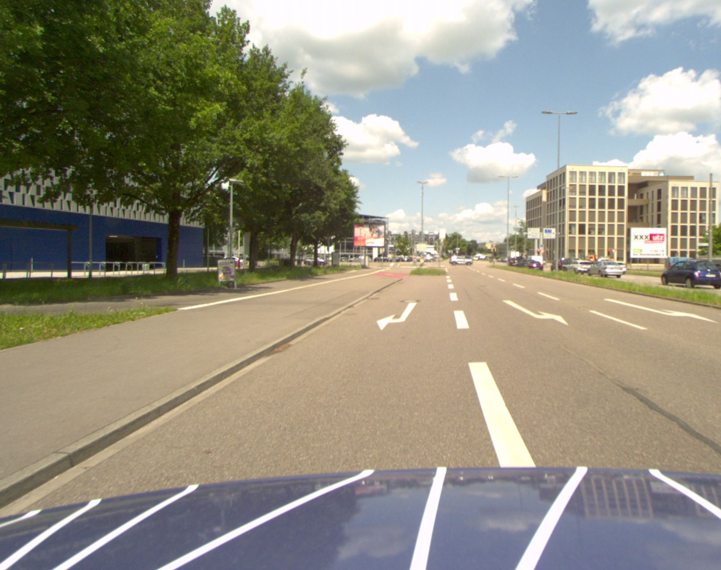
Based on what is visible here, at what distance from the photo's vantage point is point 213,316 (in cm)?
1153

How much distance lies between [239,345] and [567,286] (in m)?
16.9

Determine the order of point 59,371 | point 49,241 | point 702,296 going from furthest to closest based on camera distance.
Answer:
1. point 49,241
2. point 702,296
3. point 59,371

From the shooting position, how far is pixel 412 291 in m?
20.1

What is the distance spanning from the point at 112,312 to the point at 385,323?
6721mm

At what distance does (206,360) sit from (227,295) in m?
10.4

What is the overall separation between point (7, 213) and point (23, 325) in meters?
26.7

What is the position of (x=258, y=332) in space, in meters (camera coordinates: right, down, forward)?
(-2.02, 0.98, 9.44)

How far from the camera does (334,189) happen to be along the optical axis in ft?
123

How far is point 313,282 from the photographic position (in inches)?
972

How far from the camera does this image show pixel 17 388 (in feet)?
19.4

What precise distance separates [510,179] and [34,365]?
52498 millimetres

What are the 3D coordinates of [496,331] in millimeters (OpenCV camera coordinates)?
(2991, 1022, 8641)

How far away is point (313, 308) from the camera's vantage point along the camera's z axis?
13525 mm

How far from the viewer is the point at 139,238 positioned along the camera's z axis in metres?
46.8

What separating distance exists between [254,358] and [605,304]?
1093 cm

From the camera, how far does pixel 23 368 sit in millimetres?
6745

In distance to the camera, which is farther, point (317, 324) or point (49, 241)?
point (49, 241)

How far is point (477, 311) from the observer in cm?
1203

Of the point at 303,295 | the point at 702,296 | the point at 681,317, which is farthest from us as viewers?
the point at 303,295

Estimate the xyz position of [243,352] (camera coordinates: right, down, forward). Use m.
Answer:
(-1.86, 1.13, 7.64)

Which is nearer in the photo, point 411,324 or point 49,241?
point 411,324

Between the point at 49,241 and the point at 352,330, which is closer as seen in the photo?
the point at 352,330
